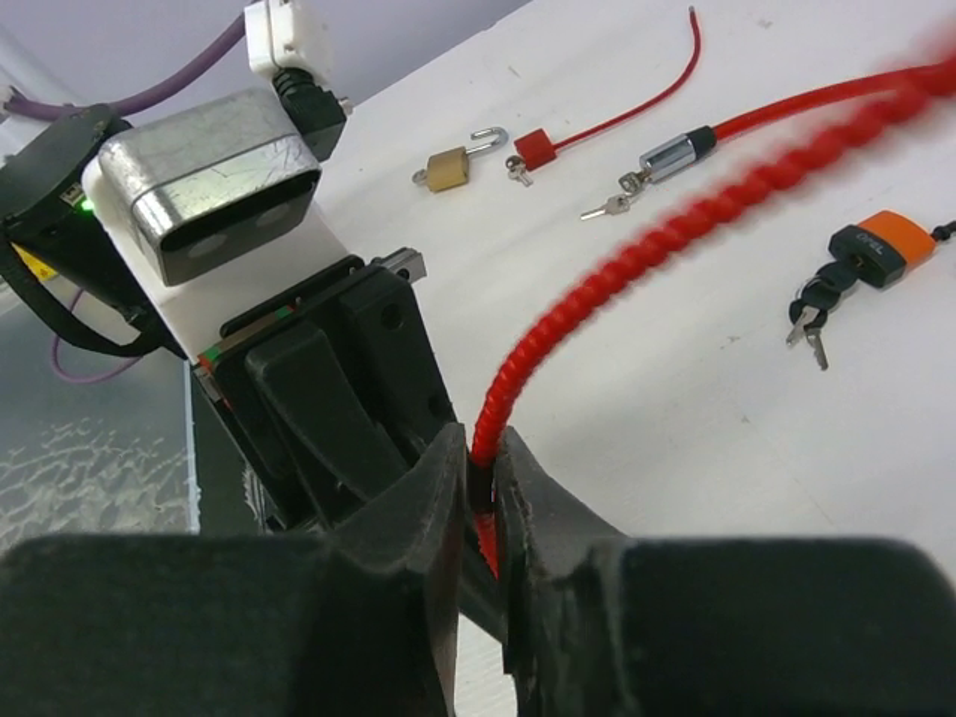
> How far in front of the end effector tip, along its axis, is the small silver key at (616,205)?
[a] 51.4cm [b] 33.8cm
[b]
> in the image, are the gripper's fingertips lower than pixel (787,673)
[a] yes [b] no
[b]
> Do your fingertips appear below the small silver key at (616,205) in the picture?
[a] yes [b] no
[a]
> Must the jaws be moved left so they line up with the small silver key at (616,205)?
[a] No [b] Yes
[a]
